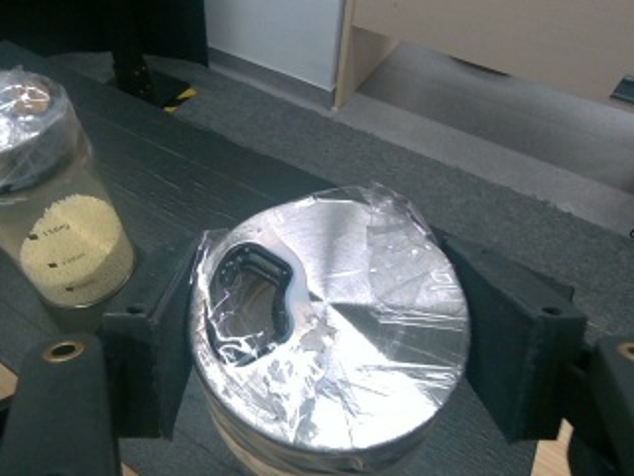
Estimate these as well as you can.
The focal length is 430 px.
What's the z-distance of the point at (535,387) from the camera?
That's 7.9 centimeters.
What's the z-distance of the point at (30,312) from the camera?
That's 23.8 centimeters.
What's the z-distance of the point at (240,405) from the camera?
That's 7.6 centimeters.
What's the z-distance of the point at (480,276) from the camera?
That's 9.1 centimeters.
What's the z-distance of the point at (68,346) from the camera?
That's 6.7 centimeters.
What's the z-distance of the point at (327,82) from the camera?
That's 169.7 centimeters.
